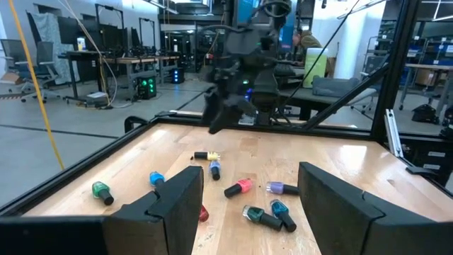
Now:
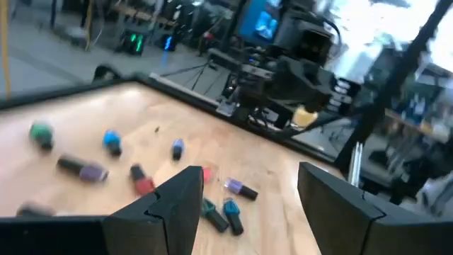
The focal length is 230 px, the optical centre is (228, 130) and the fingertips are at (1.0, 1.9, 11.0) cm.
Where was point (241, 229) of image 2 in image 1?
[293, 225]
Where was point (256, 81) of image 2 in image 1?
[266, 86]
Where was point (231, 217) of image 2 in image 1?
[282, 216]
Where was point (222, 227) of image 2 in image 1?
[277, 227]
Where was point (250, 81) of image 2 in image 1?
[260, 87]
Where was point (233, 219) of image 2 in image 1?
[283, 218]
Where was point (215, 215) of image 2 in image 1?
[267, 218]
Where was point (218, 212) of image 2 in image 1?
[268, 214]
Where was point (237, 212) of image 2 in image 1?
[285, 210]
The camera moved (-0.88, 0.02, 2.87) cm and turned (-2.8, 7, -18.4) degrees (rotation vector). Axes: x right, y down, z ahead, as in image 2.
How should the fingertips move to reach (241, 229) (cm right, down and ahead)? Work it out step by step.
In image 1: (293, 225)
Lens distortion: small
Corrected for the turn = (293, 225) rotated by (2.8, -7, 18.4) degrees = (233, 221)
Parallax in x = 233 - 241 = -8 px, too small to triangulate
Depth by eye: about 31.5 cm
Right of the camera: about 1.7 cm
Down from the camera: about 13.7 cm
Offset = (right, down, depth) - fingertips = (1.7, 13.7, 31.5) - (1.0, 1.9, 11.0) = (0.7, 11.8, 20.5) cm
Is that point where the fingertips would close? no
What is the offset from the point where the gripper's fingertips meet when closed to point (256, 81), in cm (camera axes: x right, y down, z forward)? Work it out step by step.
In image 1: (266, 86)
Lens distortion: small
Corrected for the turn = (266, 86) rotated by (2.8, -7, 18.4) degrees = (252, 85)
Parallax in x = 252 - 256 = -4 px, too small to triangulate
Depth by eye: about 33.2 cm
Right of the camera = (x - centre x) * depth / focal length = (256 - 228) * 33.2 / 230 = 4.0 cm
Down from the camera = (y - centre y) * depth / focal length = (81 - 130) * 33.2 / 230 = -7.1 cm
Offset = (right, down, depth) - fingertips = (4.0, -7.1, 33.2) - (1.0, 1.9, 11.0) = (3.0, -9.0, 22.2) cm
Is that point where the fingertips would close? no
